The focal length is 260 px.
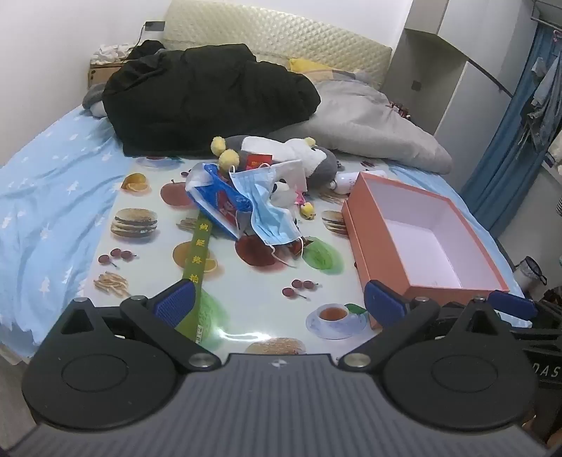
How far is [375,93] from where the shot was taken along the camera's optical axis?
1464 mm

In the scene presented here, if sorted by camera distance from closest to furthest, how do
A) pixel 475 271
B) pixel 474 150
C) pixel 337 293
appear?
pixel 337 293, pixel 475 271, pixel 474 150

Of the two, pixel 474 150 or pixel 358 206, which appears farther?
pixel 474 150

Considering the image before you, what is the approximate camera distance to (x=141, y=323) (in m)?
0.07

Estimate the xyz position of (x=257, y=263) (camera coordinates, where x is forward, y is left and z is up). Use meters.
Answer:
(0.468, 0.041, -0.075)

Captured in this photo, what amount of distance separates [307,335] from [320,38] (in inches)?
80.55

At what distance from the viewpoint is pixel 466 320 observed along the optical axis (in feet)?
0.23

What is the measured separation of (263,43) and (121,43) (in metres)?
1.18

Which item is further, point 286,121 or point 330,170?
point 286,121

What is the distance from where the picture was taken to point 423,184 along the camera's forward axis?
934mm

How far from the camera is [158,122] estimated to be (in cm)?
60.7

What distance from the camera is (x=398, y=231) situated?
652 millimetres

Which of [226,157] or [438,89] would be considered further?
[438,89]

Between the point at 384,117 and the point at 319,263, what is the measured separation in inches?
46.21

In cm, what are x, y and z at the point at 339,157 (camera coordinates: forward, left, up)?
(90.3, -20.6, 22.5)

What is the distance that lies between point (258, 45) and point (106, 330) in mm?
2107

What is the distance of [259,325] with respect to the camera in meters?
0.37

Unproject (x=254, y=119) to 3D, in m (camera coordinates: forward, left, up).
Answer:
(0.694, 0.074, 0.282)

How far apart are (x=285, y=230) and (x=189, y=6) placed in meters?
1.99

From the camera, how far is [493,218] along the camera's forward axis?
6.053 feet

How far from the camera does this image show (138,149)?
0.62m

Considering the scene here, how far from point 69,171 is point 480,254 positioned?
103.3 cm

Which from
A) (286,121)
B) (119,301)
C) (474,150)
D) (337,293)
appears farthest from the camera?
(474,150)
